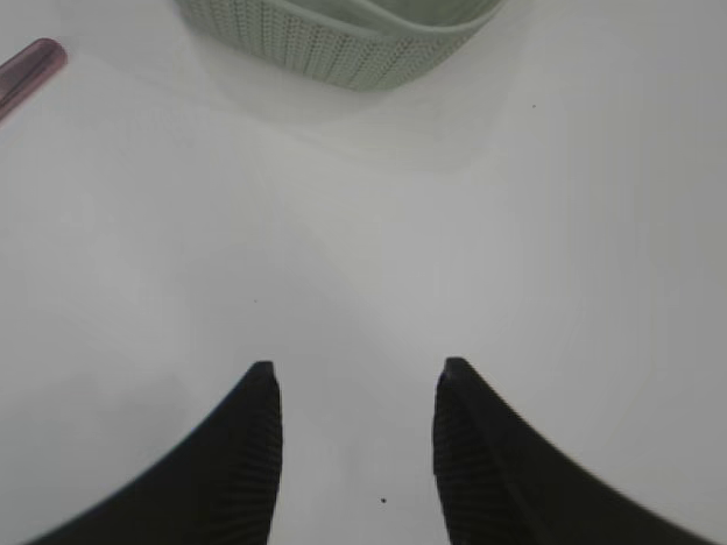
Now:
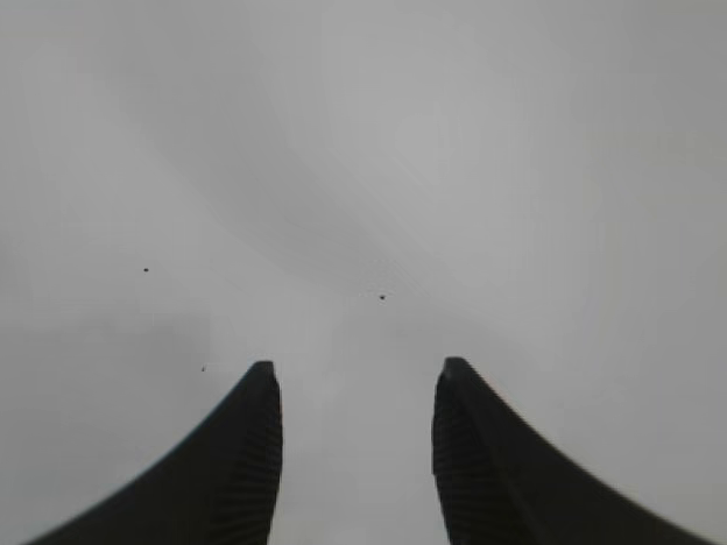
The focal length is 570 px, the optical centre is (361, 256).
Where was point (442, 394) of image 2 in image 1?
on the gripper
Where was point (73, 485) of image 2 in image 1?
out of view
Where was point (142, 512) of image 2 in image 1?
on the gripper
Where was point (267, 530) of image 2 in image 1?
on the gripper
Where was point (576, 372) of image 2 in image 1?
out of view
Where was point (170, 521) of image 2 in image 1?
on the gripper
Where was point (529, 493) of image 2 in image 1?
on the gripper
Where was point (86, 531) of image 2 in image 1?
on the gripper
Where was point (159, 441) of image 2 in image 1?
out of view
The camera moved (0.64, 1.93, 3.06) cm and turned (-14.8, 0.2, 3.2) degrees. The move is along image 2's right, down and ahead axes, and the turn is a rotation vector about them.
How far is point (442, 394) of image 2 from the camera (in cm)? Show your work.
Same point in image 1: it moves with the camera, so can't triangulate
Estimated depth ≈ 11.0 cm
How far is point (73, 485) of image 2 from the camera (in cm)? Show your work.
Same point in image 1: out of view, so can't triangulate
Estimated depth ≈ 24.1 cm
